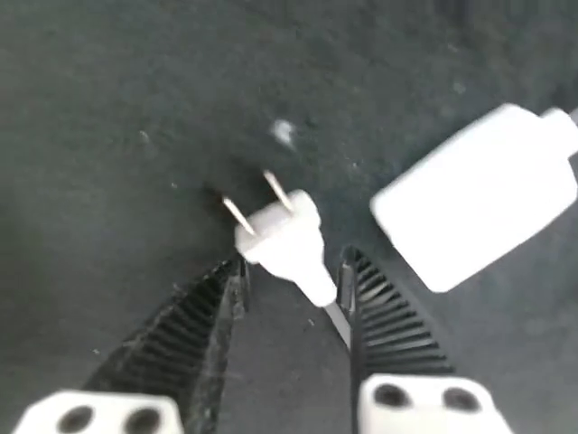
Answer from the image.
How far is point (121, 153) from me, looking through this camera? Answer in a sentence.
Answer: From where the picture was taken, point (121, 153) is about 105 mm away.
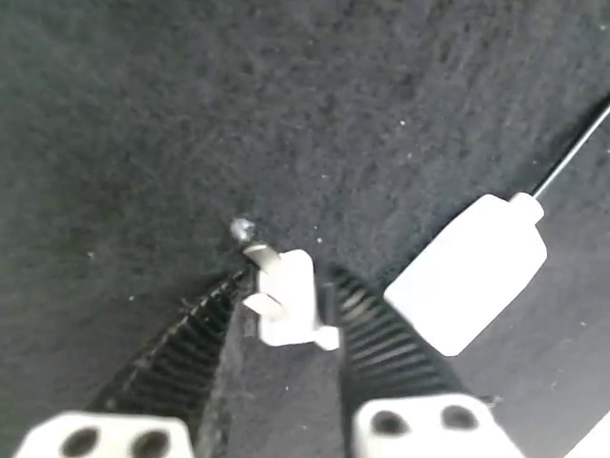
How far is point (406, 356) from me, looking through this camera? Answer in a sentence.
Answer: From where the picture was taken, point (406, 356) is about 93 mm away.
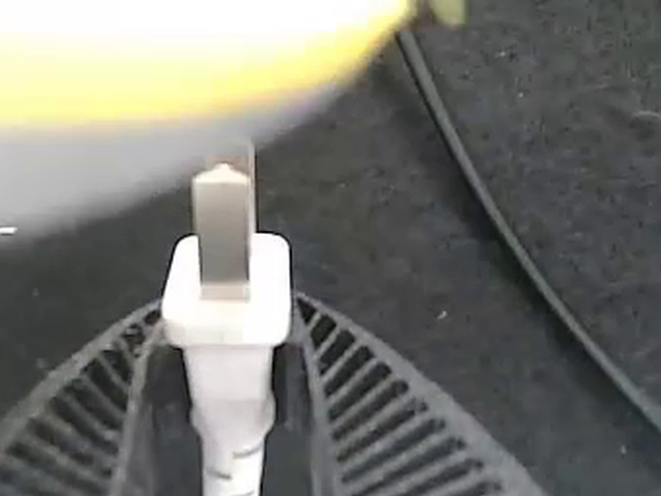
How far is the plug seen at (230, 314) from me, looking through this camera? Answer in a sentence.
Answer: From where the picture was taken, the plug seen at (230, 314) is about 116 mm away.
